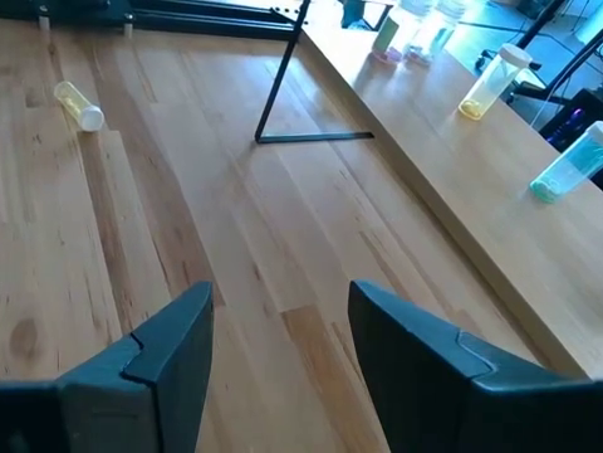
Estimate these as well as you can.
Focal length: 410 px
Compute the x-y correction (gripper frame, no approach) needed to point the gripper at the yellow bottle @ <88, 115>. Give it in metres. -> left by 0.179 metres / up by 0.016 metres
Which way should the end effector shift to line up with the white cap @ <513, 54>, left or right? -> right
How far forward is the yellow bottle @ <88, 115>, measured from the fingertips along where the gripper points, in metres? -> around 0.343 metres
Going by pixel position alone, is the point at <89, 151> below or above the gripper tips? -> above
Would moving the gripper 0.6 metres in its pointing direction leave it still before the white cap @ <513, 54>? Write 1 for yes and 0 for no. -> 0
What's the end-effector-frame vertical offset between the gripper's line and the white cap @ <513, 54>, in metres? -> up by 0.072 metres
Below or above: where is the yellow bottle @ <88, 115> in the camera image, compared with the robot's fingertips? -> above
